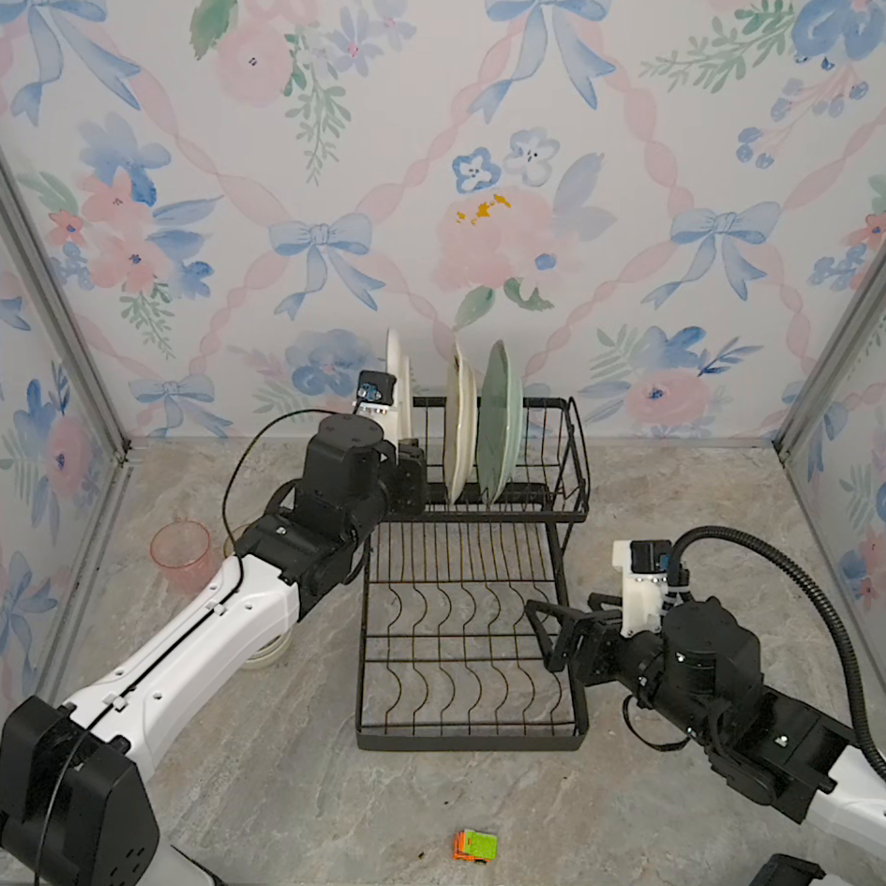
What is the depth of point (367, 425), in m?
0.611
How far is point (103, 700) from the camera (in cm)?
45.2
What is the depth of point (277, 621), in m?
0.549
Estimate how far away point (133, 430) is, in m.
1.247
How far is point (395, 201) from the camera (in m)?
0.945
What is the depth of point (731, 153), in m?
0.899
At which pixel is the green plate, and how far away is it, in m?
(500, 461), 0.764 m
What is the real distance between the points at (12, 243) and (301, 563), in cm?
70.6
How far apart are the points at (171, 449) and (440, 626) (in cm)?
58.7
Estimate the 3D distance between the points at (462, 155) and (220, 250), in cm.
36.2
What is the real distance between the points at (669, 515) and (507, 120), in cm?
63.3
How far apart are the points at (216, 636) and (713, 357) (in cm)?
96.2
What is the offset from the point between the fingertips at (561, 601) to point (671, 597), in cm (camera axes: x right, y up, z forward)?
7.6, 1.7, -11.4
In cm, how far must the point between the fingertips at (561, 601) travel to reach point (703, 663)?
21.7
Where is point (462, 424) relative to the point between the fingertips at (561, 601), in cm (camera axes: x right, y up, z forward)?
-10.6, 19.0, -0.2
